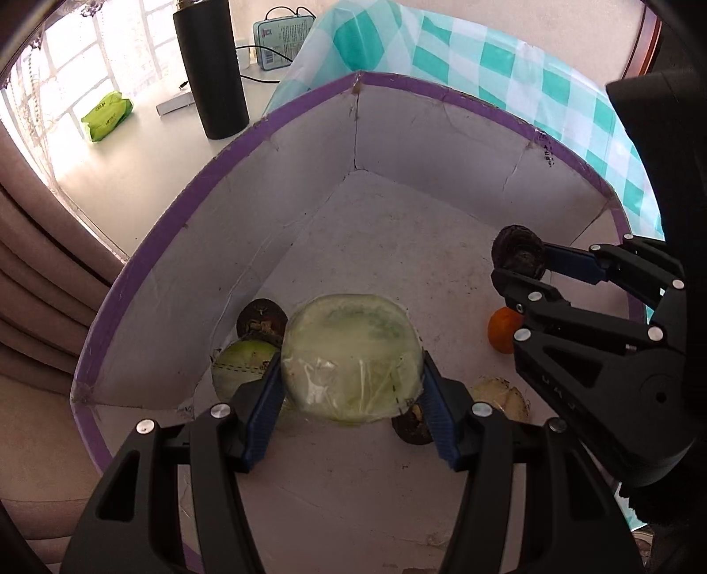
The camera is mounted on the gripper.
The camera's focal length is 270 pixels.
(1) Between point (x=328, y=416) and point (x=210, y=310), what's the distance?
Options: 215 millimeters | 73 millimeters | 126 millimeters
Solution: 126 millimeters
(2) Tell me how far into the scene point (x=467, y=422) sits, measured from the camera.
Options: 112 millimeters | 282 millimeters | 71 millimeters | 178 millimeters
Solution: 71 millimeters
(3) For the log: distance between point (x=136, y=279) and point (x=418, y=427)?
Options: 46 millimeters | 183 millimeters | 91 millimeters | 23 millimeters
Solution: 183 millimeters
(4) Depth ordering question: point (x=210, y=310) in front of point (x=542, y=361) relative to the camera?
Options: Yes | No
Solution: No
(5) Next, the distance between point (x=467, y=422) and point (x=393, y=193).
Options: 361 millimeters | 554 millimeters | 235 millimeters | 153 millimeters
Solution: 235 millimeters
